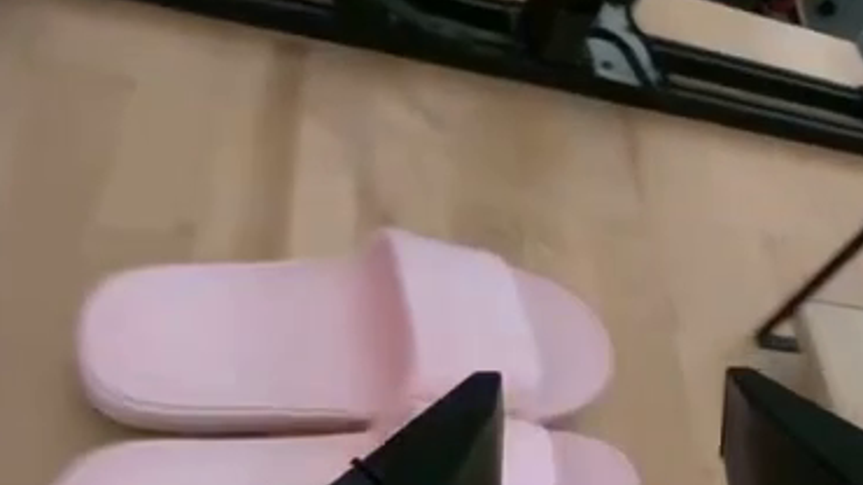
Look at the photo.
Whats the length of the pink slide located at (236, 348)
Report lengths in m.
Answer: 0.247m
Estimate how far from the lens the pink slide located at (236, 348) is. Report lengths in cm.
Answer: 33.9cm
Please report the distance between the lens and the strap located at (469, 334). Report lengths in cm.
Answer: 35.0cm
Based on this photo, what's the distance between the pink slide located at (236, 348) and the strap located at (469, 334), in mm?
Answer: 105mm
